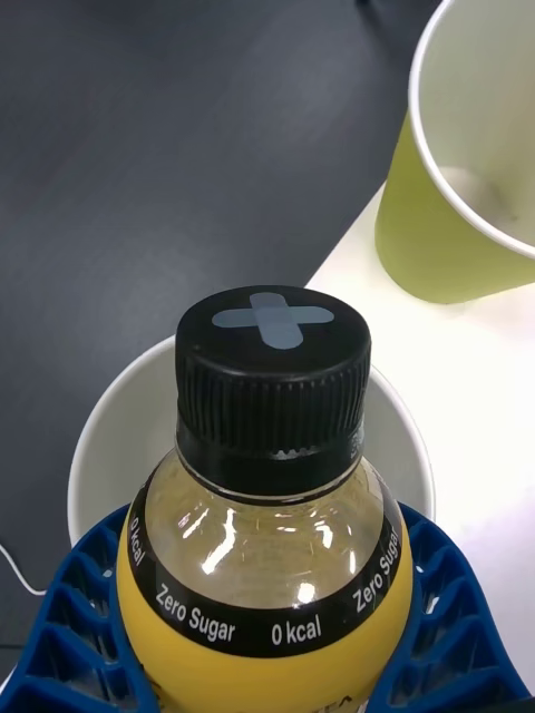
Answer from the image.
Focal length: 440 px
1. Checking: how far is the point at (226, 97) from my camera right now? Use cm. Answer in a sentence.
The camera is separated from the point at (226, 97) by 133.9 cm.
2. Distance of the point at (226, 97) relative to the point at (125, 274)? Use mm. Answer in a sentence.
The vector from the point at (125, 274) to the point at (226, 97) has a length of 631 mm.
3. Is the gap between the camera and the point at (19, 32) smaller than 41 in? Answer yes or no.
No.
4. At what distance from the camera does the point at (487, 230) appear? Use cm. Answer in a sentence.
The distance from the camera to the point at (487, 230) is 25.5 cm.
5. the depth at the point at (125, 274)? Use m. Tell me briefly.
The point at (125, 274) sits 1.301 m from the camera.
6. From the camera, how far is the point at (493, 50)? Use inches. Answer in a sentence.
In camera coordinates, the point at (493, 50) has a depth of 12.7 in.
